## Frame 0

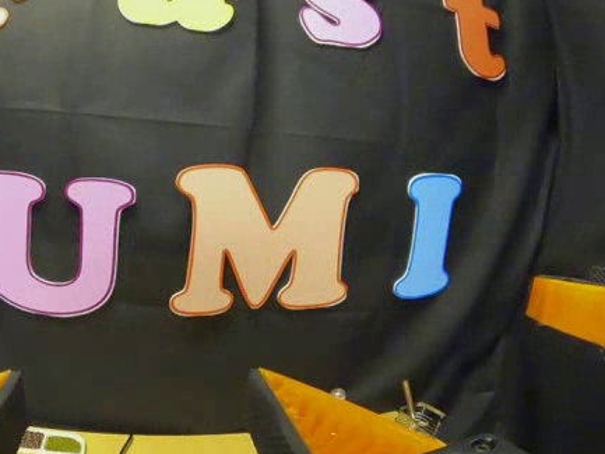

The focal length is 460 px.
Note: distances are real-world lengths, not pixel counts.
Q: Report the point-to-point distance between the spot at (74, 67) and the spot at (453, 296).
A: 886 mm.
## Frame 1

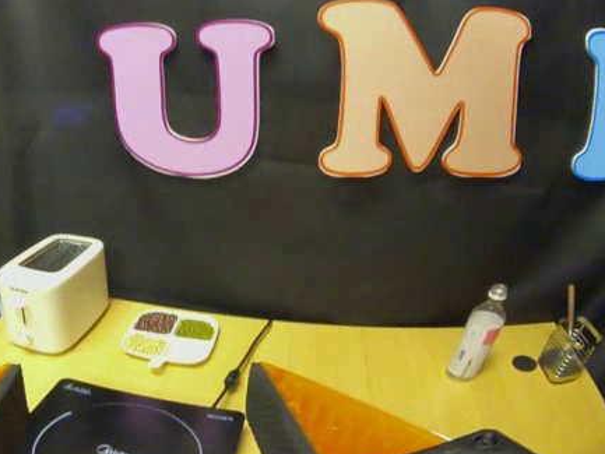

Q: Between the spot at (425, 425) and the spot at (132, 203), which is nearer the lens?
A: The spot at (425, 425).
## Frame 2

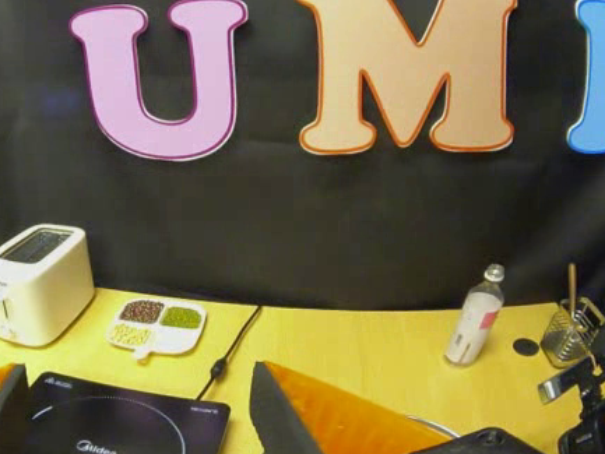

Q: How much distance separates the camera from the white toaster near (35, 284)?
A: 561 mm.
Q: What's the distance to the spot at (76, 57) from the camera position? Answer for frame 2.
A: 597 mm.
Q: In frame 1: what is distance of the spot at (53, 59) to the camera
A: 630 mm.
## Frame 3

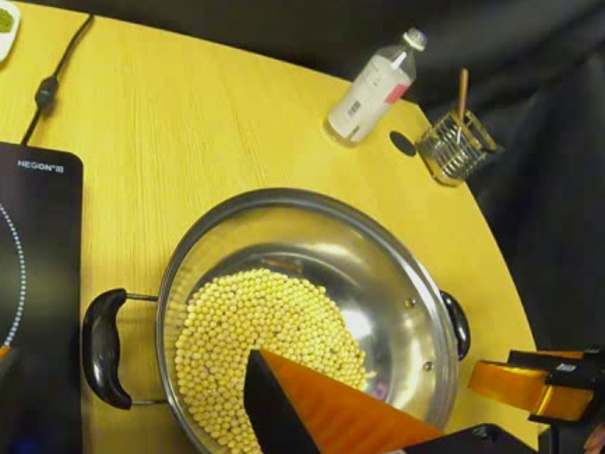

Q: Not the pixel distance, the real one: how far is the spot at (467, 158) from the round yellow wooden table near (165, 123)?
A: 433 mm.
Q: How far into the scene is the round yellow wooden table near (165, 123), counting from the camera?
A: 424 mm.
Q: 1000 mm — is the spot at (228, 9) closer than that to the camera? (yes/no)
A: Yes.
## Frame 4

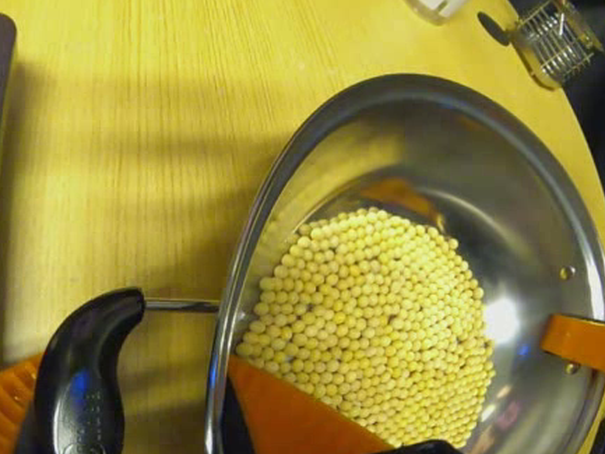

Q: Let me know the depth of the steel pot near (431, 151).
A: 204 mm.
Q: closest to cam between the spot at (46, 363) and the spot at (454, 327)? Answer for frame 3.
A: The spot at (46, 363).
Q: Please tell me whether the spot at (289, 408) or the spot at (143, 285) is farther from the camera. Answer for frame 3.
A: The spot at (143, 285).
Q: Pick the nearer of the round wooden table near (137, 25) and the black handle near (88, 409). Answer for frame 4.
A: The black handle.
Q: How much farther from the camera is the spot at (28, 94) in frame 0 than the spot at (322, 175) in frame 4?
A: 438 mm.
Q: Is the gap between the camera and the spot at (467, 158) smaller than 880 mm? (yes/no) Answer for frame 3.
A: Yes.
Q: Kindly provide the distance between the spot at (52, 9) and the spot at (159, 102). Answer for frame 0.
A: 295 mm.
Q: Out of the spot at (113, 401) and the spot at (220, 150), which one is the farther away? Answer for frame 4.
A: The spot at (220, 150).
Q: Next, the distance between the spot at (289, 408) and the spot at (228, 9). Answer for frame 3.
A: 543 mm.
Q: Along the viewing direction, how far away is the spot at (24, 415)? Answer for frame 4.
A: 87 mm.
